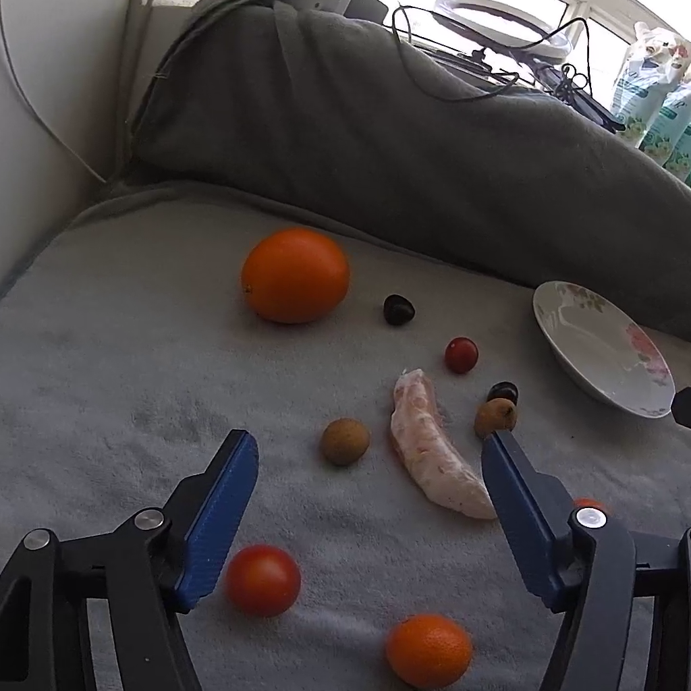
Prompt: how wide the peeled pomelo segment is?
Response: Maybe 3.0 cm.

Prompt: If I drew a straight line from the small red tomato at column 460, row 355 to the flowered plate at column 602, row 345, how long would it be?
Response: Approximately 20.8 cm.

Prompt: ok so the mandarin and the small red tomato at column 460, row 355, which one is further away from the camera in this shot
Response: Looks like the small red tomato.

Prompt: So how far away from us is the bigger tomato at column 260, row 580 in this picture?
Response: About 13.6 cm.

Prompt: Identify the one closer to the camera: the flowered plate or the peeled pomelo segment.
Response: The peeled pomelo segment.

